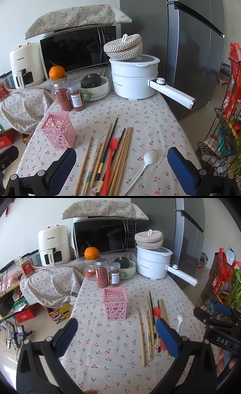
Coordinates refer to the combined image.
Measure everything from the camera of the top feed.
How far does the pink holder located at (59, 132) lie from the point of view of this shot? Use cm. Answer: 26.5 cm.
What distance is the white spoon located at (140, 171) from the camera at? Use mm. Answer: Looks like 241 mm.
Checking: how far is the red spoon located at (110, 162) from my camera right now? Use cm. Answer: It's 26.2 cm away.
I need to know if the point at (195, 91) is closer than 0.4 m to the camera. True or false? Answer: False.
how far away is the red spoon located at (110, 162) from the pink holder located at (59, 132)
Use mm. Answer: They're about 158 mm apart.
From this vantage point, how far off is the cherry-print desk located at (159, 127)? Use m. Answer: Roughly 0.380 m.
